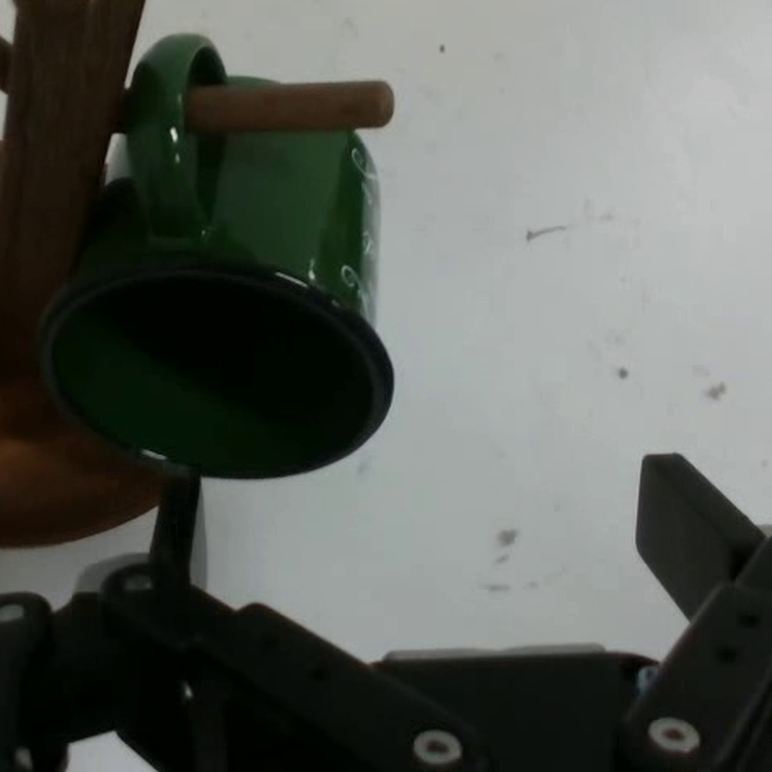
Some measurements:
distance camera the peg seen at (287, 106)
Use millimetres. 211
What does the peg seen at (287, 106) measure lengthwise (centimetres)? 4.6
